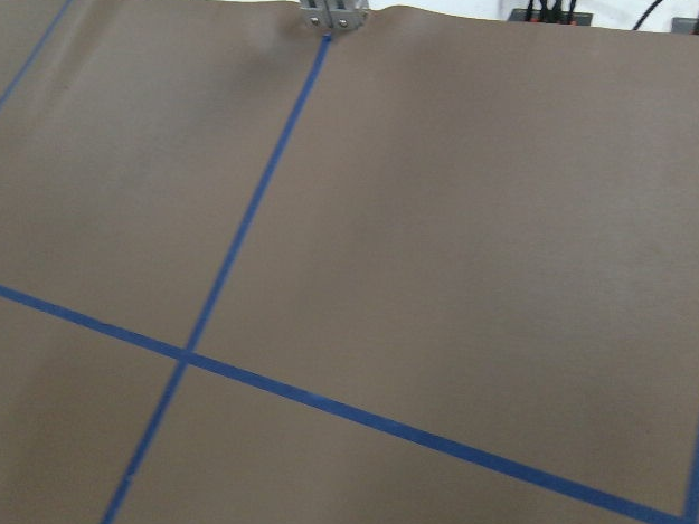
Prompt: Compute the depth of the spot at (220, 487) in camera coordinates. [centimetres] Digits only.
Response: 40.0

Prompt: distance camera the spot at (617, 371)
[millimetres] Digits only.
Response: 369

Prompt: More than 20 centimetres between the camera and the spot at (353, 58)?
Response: yes

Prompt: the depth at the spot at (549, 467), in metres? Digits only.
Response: 0.356

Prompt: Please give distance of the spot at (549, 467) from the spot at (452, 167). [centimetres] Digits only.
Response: 25.3

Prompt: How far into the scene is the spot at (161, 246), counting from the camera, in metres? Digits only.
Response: 0.497

